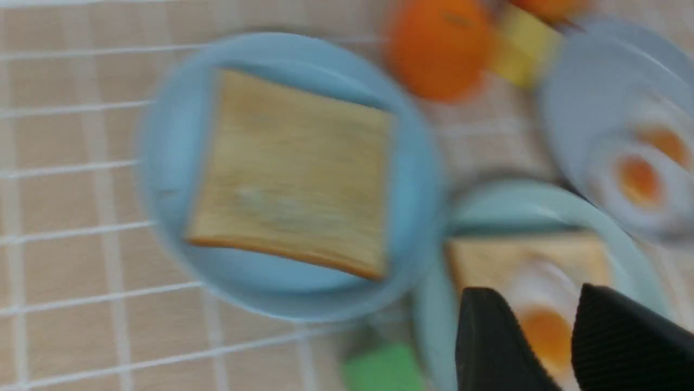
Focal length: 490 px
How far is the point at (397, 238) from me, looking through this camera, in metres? 0.325 m
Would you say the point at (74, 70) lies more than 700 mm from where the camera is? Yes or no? No
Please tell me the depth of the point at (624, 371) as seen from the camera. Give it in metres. 0.099 m
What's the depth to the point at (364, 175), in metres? 0.311 m
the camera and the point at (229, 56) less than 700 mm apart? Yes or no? Yes
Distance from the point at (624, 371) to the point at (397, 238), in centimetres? 22.7 cm
